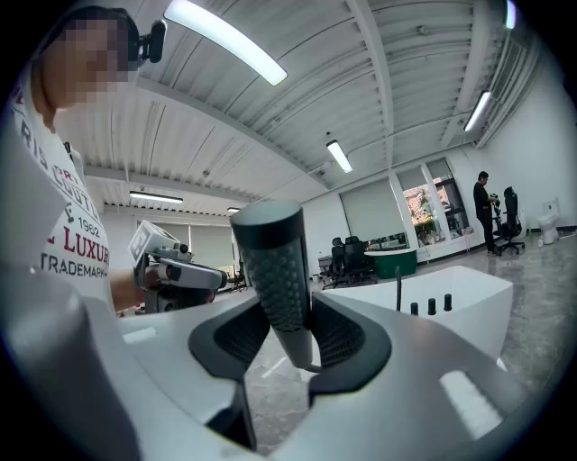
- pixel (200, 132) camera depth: 1.46 m
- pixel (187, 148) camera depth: 1.62 m
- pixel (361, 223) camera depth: 3.69 m
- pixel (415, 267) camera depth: 2.30 m
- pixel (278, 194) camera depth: 4.05 m
